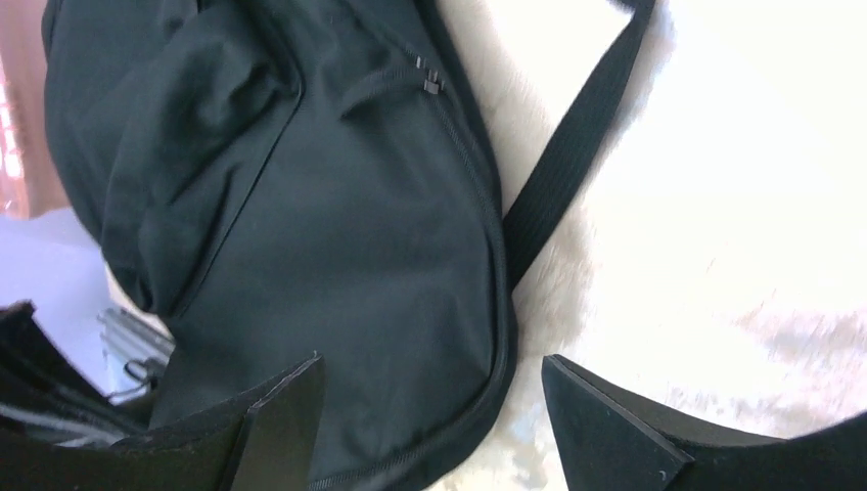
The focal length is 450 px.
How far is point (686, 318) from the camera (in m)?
0.181
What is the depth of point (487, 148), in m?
0.191
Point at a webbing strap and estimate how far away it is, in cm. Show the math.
Location: (572, 153)
Endpoints: (555, 130), (596, 152)
Apparent size = √((596 − 555)² + (152 − 130)²) = 47 px
Physical size ≈ 2.0 cm
Depth = focal length × physical size ÷ apparent size = 450 × 2.0 ÷ 47 = 19.1 cm
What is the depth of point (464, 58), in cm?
22.2
